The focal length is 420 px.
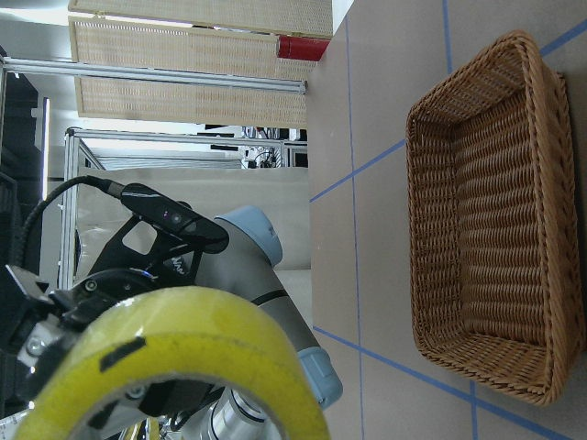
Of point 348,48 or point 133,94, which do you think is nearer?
point 348,48

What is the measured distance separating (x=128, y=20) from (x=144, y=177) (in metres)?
0.63

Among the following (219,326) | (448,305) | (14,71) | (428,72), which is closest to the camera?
(219,326)

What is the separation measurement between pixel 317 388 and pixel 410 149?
13.90 inches

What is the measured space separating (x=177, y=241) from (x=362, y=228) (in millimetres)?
656

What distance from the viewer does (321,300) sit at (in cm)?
126.5

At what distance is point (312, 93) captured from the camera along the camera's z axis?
1.36 m

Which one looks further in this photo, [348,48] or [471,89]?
[348,48]

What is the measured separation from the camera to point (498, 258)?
1.665 ft

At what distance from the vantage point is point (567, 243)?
1.327 ft

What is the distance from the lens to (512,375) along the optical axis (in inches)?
16.87

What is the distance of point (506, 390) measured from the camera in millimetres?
416

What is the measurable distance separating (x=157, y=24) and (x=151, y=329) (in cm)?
180.1

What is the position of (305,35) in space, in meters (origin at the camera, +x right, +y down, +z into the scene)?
(0.053, -0.807, 1.862)

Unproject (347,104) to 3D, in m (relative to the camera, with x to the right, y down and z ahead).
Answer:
(0.132, -0.282, 1.049)

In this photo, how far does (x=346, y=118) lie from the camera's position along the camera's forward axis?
1.06 meters

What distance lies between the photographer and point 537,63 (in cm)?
37.7

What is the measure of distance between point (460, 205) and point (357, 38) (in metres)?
0.57

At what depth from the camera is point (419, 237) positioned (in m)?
0.59

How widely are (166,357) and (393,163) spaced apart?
70.2cm

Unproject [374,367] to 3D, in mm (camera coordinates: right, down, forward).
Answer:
(170, 313, 890)

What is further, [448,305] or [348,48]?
[348,48]

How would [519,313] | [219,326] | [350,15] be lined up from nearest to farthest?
1. [219,326]
2. [519,313]
3. [350,15]
